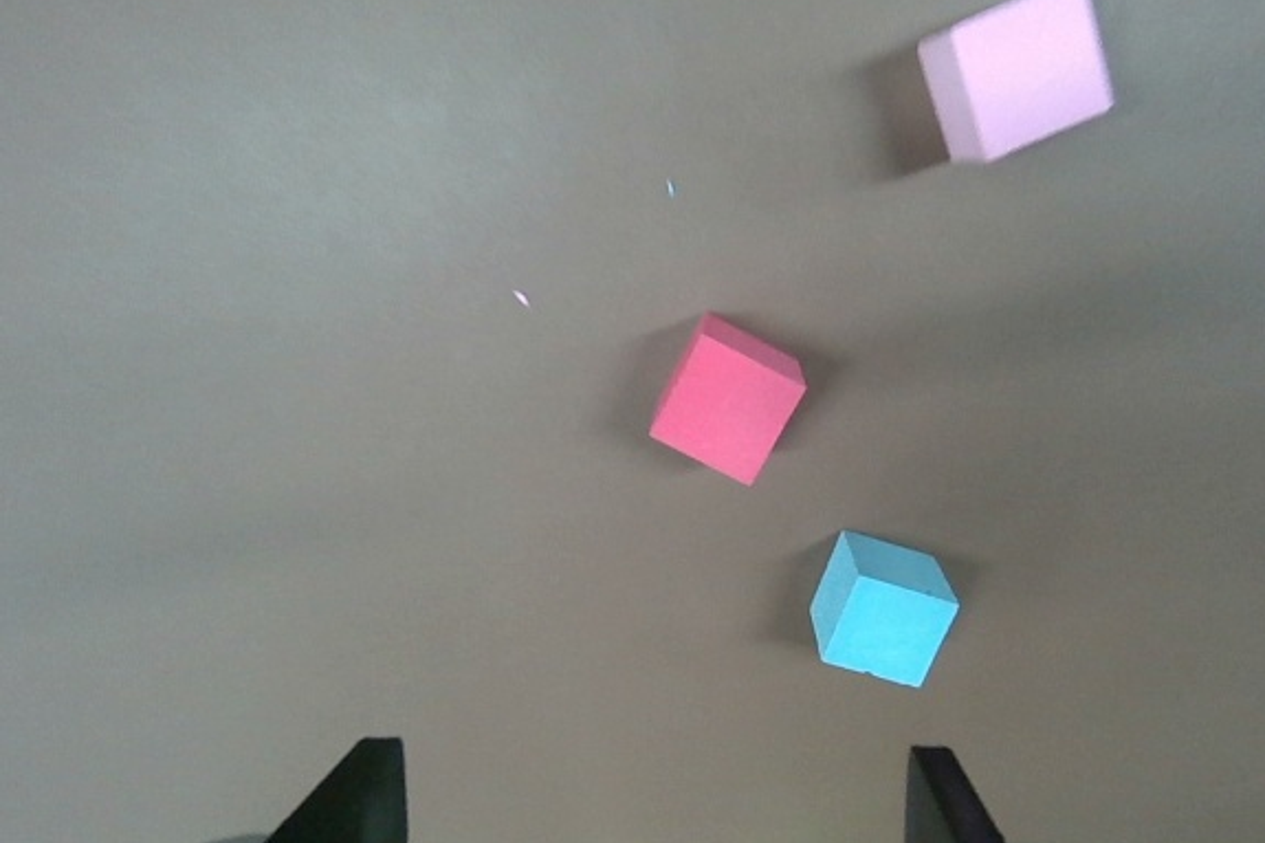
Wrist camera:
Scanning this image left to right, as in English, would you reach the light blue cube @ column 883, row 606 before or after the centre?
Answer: after
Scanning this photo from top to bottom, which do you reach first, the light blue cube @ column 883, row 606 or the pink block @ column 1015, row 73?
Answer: the pink block
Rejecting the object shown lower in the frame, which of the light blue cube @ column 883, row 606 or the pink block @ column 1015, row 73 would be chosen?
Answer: the pink block
